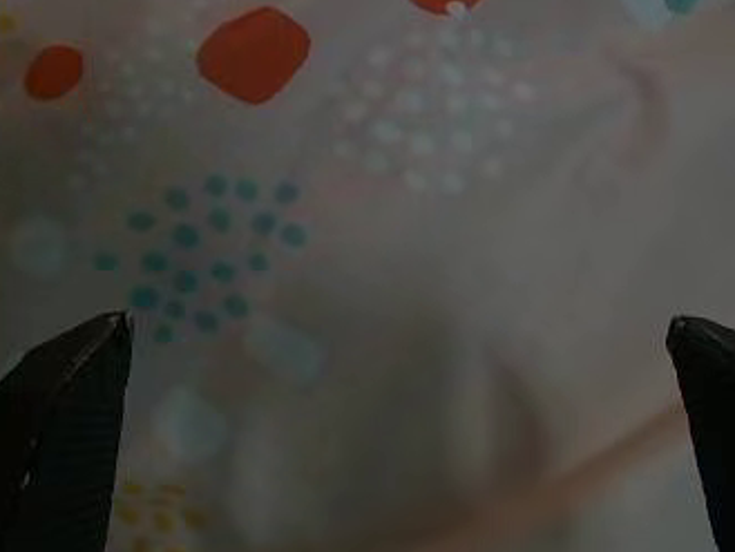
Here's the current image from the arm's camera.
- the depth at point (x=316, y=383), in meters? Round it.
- Approximately 0.26 m
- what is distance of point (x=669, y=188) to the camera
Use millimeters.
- Approximately 282 mm
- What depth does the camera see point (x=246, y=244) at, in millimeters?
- Approximately 269 mm
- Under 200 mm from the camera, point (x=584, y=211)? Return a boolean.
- False
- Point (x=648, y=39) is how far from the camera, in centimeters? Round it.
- Approximately 30 cm
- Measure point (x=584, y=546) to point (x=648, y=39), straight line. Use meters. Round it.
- Approximately 0.16 m
